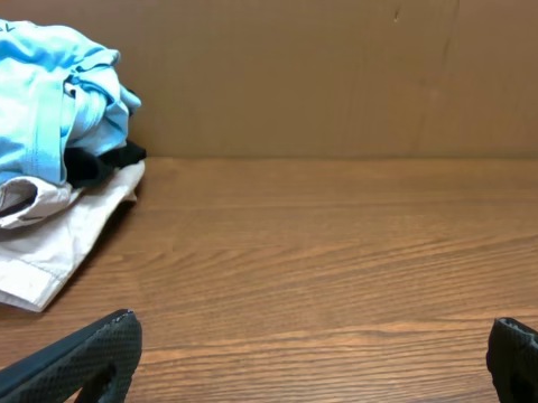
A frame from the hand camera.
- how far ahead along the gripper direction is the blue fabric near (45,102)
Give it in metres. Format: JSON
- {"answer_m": 0.239}
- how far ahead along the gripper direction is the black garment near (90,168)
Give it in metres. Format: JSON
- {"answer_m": 0.244}
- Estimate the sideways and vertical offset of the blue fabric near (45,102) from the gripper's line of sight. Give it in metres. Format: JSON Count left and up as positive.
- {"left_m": 0.230, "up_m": 0.014}
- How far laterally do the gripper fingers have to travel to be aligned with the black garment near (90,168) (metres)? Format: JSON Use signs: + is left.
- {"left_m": 0.211}
